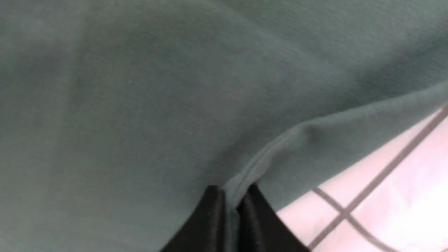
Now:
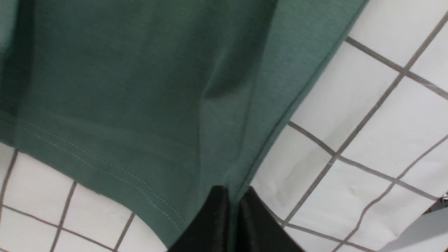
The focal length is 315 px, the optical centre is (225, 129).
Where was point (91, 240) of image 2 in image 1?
out of view
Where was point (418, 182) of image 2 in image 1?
out of view
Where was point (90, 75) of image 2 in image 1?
out of view
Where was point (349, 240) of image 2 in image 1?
out of view
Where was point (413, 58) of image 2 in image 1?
[354, 202]
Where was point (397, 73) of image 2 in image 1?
[335, 215]
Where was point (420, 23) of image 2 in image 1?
[364, 166]
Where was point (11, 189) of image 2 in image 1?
out of view
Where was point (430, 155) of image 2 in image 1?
out of view
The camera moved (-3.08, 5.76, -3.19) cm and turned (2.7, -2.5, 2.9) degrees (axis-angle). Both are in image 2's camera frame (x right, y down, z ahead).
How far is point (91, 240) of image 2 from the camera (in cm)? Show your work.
In image 1: out of view, so can't triangulate
Estimated depth ≈ 20.5 cm
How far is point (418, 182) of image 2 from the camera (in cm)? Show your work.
In image 1: out of view, so can't triangulate
Estimated depth ≈ 16.2 cm
